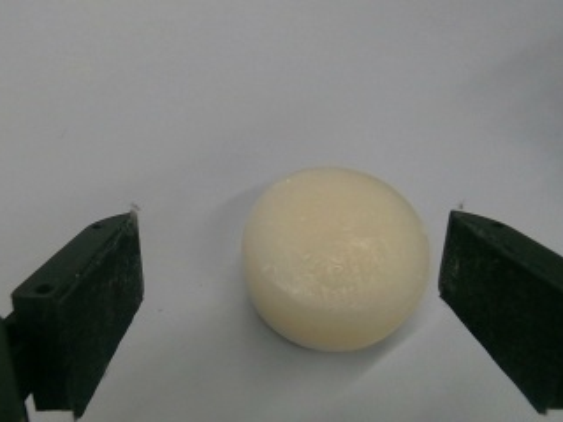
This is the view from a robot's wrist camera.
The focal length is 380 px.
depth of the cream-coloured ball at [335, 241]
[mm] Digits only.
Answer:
127
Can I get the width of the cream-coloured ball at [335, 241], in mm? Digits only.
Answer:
62
